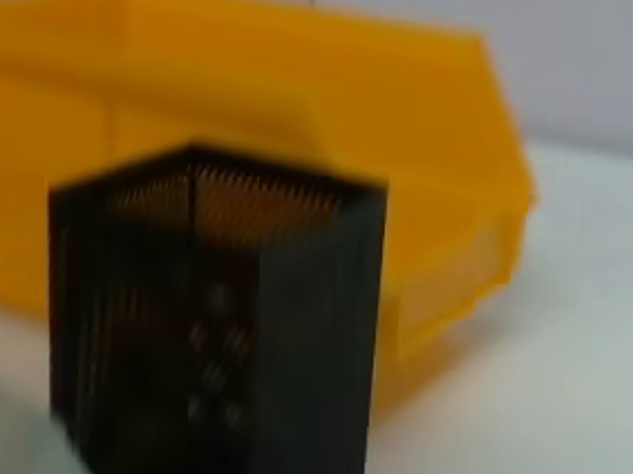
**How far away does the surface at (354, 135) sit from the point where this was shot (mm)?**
592 mm

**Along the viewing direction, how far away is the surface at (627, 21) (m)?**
0.852 m

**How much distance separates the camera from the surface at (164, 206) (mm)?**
425 mm

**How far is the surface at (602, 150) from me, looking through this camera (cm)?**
87.8 cm

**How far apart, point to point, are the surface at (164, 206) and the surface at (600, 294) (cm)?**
27.9 cm

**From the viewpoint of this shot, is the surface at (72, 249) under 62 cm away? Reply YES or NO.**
YES

